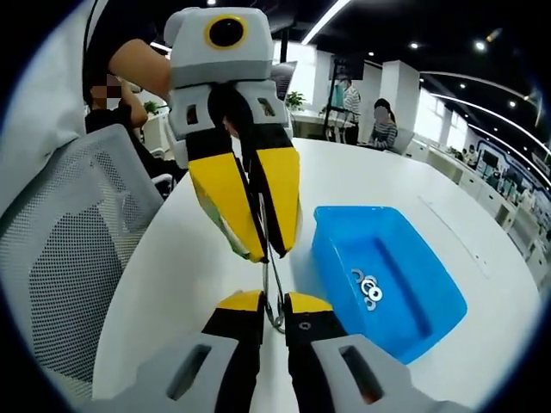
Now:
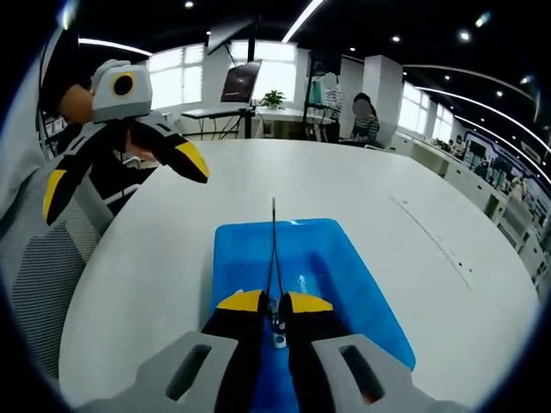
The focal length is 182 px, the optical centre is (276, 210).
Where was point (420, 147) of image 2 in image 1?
[435, 155]
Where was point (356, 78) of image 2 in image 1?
[374, 83]
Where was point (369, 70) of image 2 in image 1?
[387, 76]
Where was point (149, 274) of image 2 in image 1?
[228, 256]
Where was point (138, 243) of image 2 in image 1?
[205, 226]
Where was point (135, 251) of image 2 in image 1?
[204, 233]
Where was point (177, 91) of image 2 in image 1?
hidden
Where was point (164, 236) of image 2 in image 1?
hidden
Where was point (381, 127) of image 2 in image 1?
[399, 133]
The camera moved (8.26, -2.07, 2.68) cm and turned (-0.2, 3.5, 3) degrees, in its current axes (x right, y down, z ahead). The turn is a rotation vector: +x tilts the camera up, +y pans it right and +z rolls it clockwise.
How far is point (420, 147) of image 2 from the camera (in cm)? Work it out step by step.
Same point in image 1: (435, 155)
Lens distortion: too large to triangulate
Depth ≈ 212.4 cm
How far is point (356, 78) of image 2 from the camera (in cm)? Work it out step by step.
Same point in image 1: (374, 83)
Lens distortion: too large to triangulate
Depth ≈ 343.2 cm
